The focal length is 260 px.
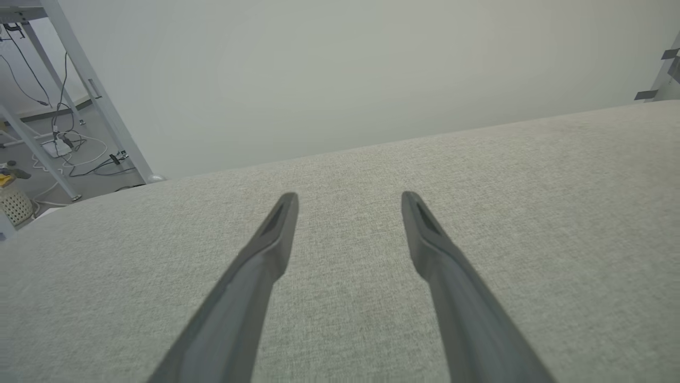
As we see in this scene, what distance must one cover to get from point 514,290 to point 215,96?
0.529 meters

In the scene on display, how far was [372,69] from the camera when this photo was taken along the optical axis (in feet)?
1.586

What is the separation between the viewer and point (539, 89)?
53.9 centimetres

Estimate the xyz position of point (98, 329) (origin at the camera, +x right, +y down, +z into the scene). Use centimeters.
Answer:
(-15.2, 9.3, 15.3)

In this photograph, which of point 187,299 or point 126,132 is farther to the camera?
point 126,132

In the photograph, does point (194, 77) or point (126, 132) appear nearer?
point (194, 77)

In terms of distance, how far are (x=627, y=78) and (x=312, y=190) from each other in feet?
2.540

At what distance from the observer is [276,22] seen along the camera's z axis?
0.426 m

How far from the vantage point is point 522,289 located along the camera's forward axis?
0.145 meters

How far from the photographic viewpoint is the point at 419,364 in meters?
0.121

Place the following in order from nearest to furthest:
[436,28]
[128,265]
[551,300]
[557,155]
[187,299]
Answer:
[551,300] → [187,299] → [128,265] → [557,155] → [436,28]

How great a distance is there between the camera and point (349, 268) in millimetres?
170

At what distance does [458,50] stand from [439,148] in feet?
0.951

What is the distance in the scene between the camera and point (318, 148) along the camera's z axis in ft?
1.861

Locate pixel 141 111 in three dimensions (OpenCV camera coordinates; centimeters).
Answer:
(-38.8, -13.6, 49.1)

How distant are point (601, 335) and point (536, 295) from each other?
31 millimetres

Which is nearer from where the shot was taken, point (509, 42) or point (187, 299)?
point (187, 299)

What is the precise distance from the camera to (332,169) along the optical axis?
28.2 cm

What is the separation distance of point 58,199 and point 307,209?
1427 millimetres

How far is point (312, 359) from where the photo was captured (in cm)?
12.8

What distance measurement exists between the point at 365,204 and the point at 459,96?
428mm

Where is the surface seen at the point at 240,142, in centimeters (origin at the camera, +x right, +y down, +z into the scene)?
(-21.0, -8.2, 54.6)

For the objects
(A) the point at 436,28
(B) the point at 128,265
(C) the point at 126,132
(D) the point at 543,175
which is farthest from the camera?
(C) the point at 126,132
